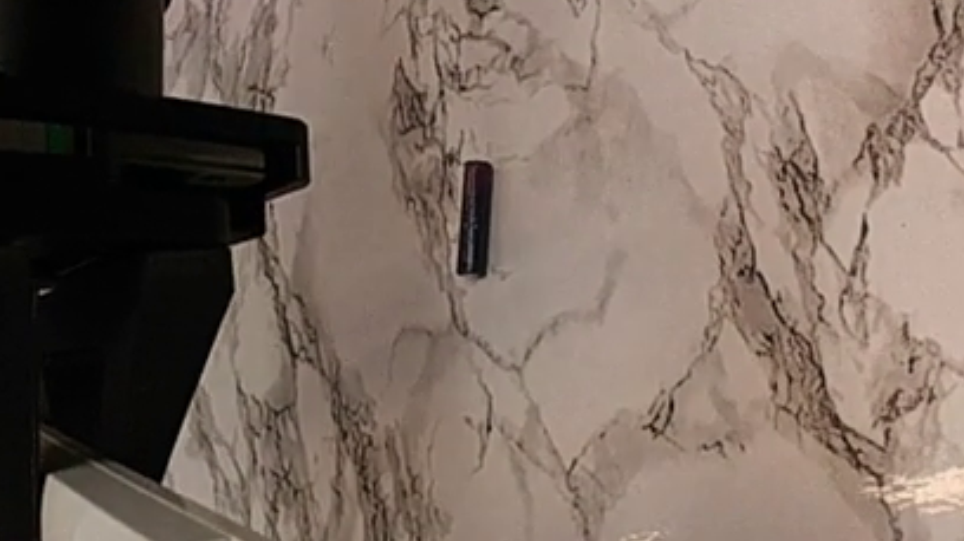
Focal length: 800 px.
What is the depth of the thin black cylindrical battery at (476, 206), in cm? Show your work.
Physical size ≈ 4.2 cm
Edge pixels: (472, 275), (479, 162)
Size in the image = sqrt((479 - 472)^2 + (275 - 162)^2) = 113 px
Depth = focal length * physical size / size in the image = 800 * 4.2 / 113 = 29.7 cm
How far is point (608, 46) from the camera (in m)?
0.251
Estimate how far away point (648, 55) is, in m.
0.238
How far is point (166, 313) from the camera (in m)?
0.138
